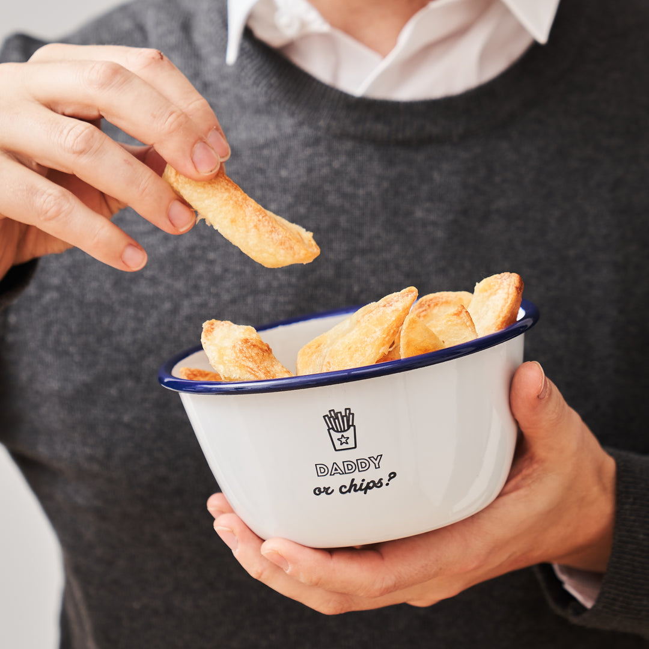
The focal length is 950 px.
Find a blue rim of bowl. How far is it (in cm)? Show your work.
Location: (339, 375)
Edge pixels: (163, 386), (534, 323)
Apparent size = √((534 - 163)² + (386 - 323)²) = 376 px
True size ≈ 14.6 cm
Depth = focal length × true size / apparent size = 950 × 14.6 / 376 = 36.9 cm
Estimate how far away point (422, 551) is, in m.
0.43
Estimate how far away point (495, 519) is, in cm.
44.4
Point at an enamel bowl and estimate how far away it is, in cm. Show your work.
Location: (358, 437)
Edge pixels: (202, 447), (514, 424)
Apparent size = √((514 - 202)² + (447 - 424)²) = 313 px
True size ≈ 12.8 cm
Depth = focal length × true size / apparent size = 950 × 12.8 / 313 = 38.8 cm
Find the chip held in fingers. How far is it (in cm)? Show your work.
Location: (245, 220)
Edge pixels: (164, 170), (311, 260)
Apparent size = √((311 - 164)² + (260 - 170)²) = 172 px
True size ≈ 7.7 cm
Depth = focal length × true size / apparent size = 950 × 7.7 / 172 = 42.5 cm
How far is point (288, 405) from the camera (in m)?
0.38
